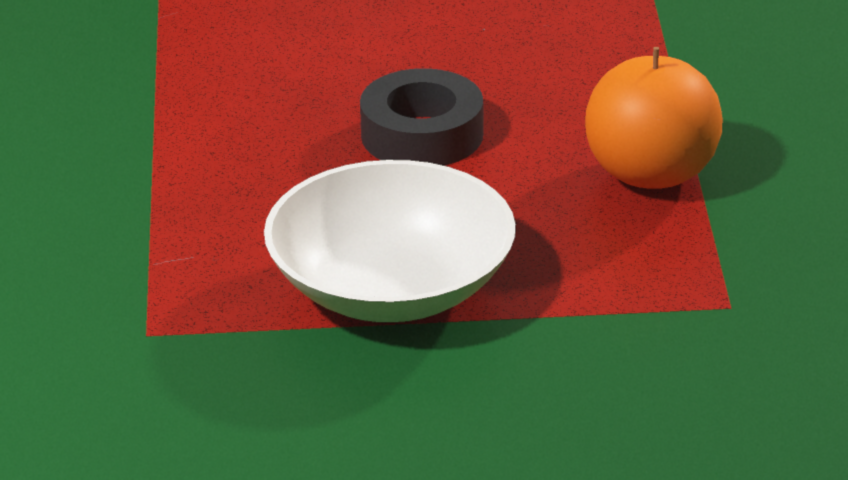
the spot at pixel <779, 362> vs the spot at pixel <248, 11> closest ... The spot at pixel <779, 362>.
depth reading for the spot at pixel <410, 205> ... 1.25 m.
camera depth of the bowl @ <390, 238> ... 1.25 m.
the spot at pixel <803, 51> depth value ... 1.38 m.
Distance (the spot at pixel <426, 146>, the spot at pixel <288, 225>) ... 0.10 m.
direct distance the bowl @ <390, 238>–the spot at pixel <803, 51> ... 0.26 m.
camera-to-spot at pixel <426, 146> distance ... 1.30 m.
